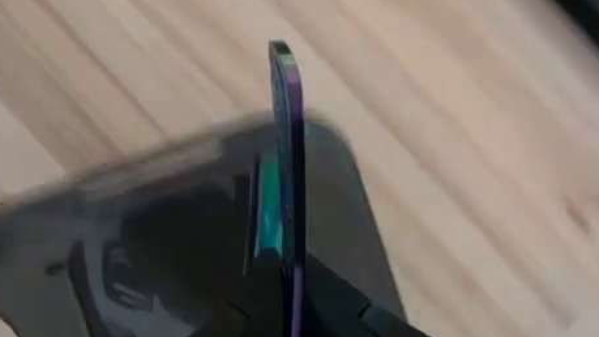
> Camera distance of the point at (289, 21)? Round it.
approximately 25 cm
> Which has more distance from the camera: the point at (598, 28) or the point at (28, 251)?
the point at (598, 28)
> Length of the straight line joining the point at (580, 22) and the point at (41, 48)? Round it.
approximately 33 cm
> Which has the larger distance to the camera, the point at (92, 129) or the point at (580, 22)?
the point at (580, 22)
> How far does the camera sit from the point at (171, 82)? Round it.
approximately 23 cm
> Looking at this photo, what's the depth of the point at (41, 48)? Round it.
approximately 22 cm
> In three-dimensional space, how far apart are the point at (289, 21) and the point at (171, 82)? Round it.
approximately 8 cm
